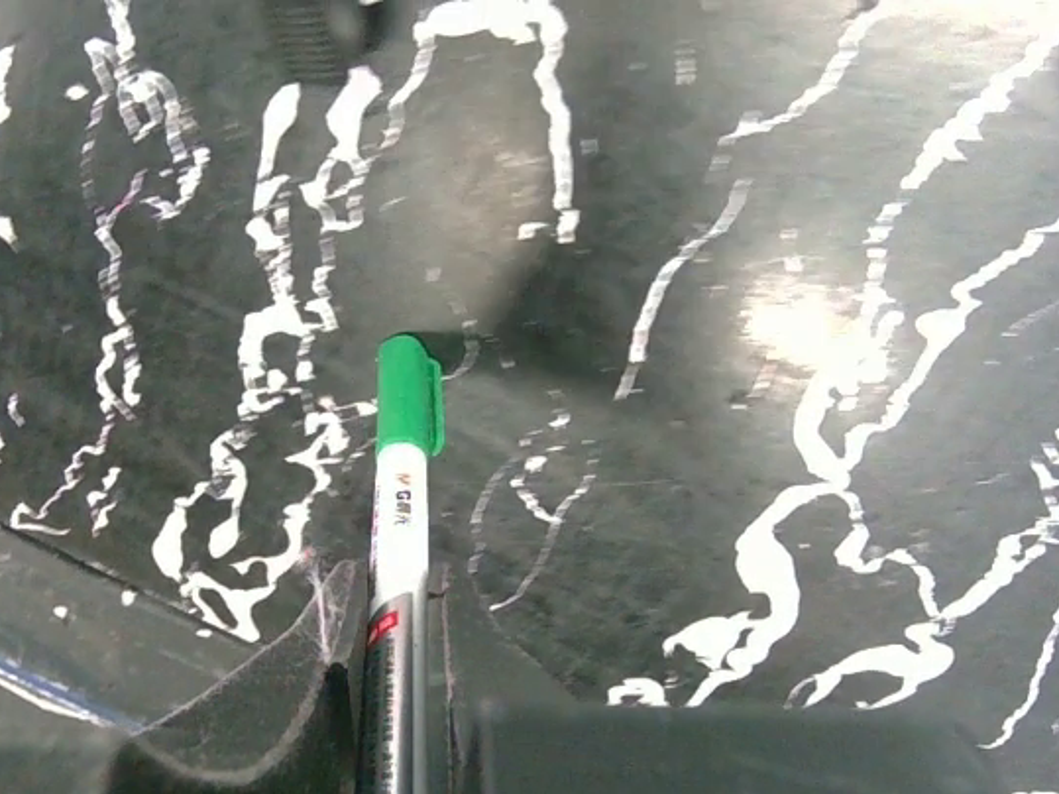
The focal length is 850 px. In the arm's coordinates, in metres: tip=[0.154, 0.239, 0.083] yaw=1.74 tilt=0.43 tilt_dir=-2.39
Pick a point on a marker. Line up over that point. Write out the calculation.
Marker: pixel (391, 787)
Going straight down, the gripper lands at: (428, 525)
Error right in the picture ≈ 0.012 m (measured in the arm's xy plane; from this camera angle, the point appears left of the landing spot)
Error up in the picture ≈ 0.004 m
Picture right, in the arm's axes = (cos(yaw), sin(yaw)) = (cos(1.74), sin(1.74)) = (-0.168, 0.986)
Picture up, in the arm's axes = (-sin(yaw), cos(yaw)) = (-0.986, -0.168)
Move = error right × picture right + error up × picture up = 0.012 × (-0.168, 0.986) + 0.004 × (-0.986, -0.168) = (-0.006, 0.011) m
Goal = tip + move = (0.154, 0.239) + (-0.006, 0.011) = (0.148, 0.250) m
Length of the move = √((-0.006)² + 0.011²) = 0.013 m
Lined up already (within 0.02 m)? 0.013 < 0.02, so yes
